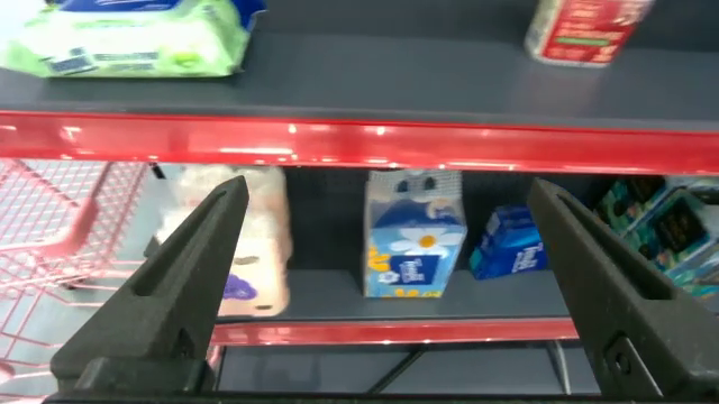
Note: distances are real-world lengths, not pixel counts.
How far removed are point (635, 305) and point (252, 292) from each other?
0.537m

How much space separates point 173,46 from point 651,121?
1.337 feet

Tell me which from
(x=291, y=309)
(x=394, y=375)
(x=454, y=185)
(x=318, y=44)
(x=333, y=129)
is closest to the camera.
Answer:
(x=333, y=129)

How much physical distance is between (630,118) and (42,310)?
1.437 metres

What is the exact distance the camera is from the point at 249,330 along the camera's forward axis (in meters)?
0.605

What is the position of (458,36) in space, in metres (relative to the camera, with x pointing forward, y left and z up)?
(0.409, -0.109, 0.184)

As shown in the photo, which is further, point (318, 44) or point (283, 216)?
point (283, 216)

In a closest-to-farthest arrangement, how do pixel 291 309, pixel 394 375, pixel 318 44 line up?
pixel 318 44 → pixel 291 309 → pixel 394 375

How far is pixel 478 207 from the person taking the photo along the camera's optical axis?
2.528 feet

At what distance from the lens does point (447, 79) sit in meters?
0.347

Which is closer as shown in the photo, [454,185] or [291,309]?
[454,185]

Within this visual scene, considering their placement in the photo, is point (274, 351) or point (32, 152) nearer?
point (32, 152)

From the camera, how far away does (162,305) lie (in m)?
0.077

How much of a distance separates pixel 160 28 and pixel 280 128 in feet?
0.414

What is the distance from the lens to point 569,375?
0.916 m

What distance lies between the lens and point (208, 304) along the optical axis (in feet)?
0.311

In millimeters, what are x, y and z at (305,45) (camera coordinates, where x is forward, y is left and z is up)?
(381, 57, 162)

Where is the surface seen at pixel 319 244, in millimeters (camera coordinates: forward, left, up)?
(703, 76, -79)

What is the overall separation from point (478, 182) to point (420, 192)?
0.302 m

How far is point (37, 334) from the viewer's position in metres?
1.034

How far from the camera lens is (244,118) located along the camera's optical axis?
30.0cm

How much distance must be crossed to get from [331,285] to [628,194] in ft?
1.829

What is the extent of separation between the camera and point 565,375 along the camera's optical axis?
35.87 inches
